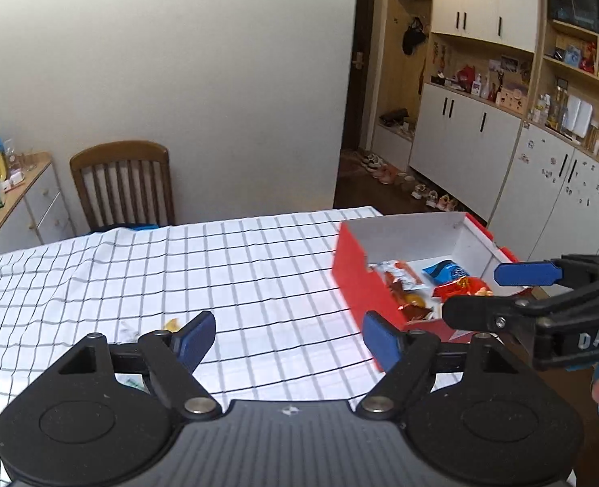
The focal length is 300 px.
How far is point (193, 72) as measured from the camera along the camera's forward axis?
93.7 cm

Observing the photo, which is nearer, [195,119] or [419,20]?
[195,119]

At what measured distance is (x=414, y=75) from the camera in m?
2.512

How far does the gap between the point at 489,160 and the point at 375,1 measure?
198.0cm

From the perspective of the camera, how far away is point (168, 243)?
54.4 centimetres

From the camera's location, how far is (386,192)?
2494 mm

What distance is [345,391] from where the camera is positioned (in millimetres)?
339

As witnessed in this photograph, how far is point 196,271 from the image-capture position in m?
0.491

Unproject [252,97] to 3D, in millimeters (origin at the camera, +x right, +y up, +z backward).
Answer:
(-182, 574, -1085)

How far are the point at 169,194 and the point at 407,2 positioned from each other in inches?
115.35

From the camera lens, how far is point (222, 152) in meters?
1.173

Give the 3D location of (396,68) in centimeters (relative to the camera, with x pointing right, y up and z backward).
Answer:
(99.2, 176.7, -257.8)

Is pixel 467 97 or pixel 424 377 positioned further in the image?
pixel 467 97

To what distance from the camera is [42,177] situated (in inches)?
30.86

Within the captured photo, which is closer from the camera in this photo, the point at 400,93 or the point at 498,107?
the point at 498,107

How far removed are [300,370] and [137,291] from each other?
0.288 m

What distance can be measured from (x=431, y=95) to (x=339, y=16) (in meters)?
1.452

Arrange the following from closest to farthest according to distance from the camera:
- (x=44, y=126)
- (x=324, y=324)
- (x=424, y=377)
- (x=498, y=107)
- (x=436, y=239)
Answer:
(x=424, y=377) → (x=324, y=324) → (x=436, y=239) → (x=44, y=126) → (x=498, y=107)

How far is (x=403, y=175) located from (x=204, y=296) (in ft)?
8.084

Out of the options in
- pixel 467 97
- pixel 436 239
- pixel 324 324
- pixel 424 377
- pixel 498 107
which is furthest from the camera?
pixel 467 97

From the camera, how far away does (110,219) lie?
1.105 meters

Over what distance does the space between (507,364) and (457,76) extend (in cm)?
273.4

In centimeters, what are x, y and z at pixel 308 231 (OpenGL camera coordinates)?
(1.7, 2.3, -60.7)
